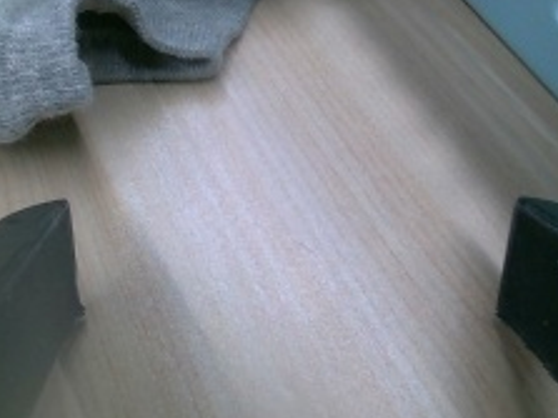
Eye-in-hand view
<question>Quick check: how far is the surface at [494, 344] from the surface at [509, 201]? Round it.</question>
<answer>approx. 0.03 meters</answer>
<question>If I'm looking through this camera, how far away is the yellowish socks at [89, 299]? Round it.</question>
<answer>not in view</answer>
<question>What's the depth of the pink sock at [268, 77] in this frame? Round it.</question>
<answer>pink sock not visible</answer>
<question>how far the sock at [73, 1] from the surface at [534, 71]
Round it.</question>
<answer>approx. 0.10 meters</answer>
<question>For the log: distance between the surface at [344, 91] and the surface at [489, 291]? Round it.</question>
<answer>approx. 0.05 meters</answer>
